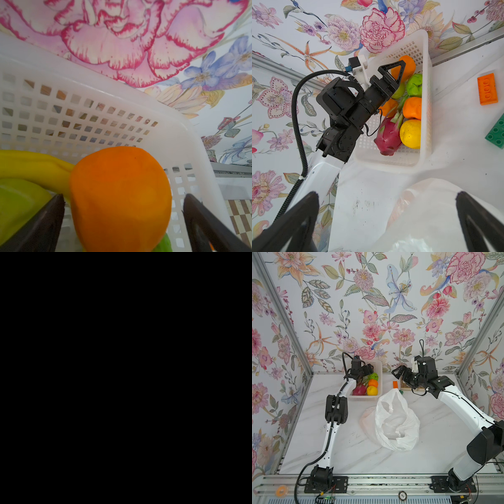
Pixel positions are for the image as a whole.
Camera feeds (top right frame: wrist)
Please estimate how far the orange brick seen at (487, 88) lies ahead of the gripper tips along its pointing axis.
0.250 m
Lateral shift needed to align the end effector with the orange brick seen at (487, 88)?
Right: 0.234 m
